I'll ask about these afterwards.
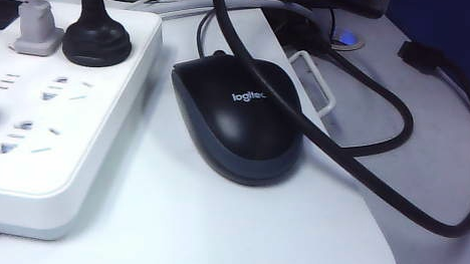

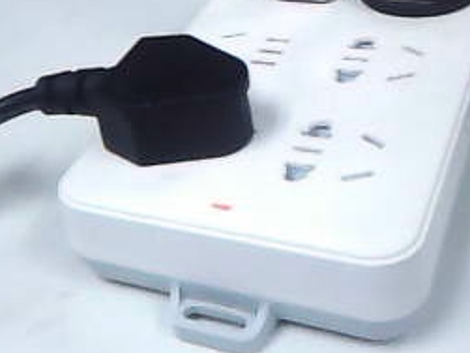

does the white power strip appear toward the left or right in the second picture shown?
Right.
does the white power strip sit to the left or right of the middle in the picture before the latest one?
Left.
